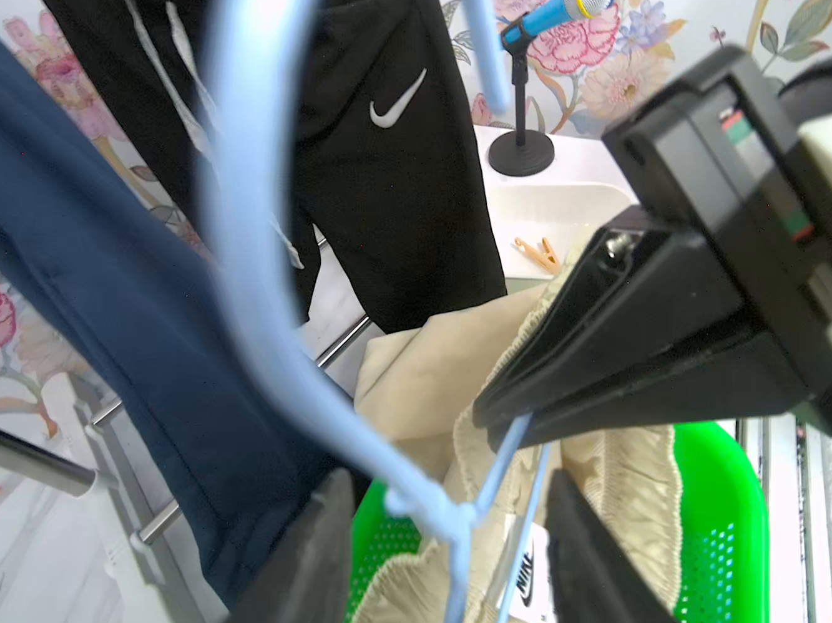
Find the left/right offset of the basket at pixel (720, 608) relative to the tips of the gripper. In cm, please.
right 17.5 cm

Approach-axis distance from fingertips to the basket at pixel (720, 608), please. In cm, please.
8.3 cm

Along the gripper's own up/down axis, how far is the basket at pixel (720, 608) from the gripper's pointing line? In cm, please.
down 22.4 cm

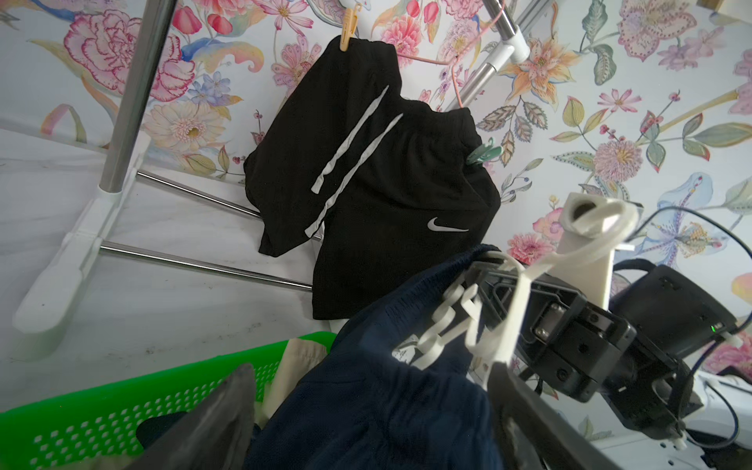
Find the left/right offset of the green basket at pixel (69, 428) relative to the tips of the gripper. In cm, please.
left 21.9 cm

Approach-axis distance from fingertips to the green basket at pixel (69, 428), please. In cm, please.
4.7 cm

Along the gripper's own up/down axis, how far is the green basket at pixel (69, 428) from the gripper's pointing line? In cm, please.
down 11.8 cm

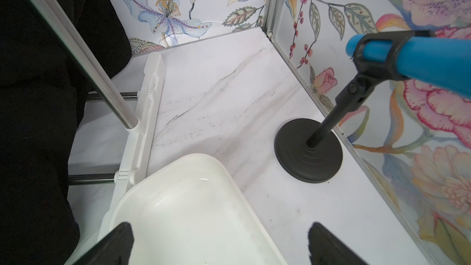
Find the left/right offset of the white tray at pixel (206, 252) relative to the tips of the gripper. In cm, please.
left 2.0 cm

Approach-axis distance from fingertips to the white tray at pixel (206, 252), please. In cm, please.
9.4 cm

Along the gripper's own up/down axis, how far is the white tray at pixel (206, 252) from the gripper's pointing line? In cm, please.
down 17.0 cm

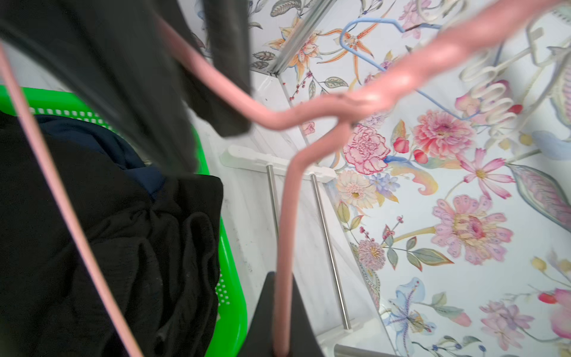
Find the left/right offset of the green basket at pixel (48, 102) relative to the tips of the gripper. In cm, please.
left 28.6 cm

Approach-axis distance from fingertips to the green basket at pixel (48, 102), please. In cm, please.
18.9 cm

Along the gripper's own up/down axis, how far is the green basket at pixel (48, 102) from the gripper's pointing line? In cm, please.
up 4.9 cm

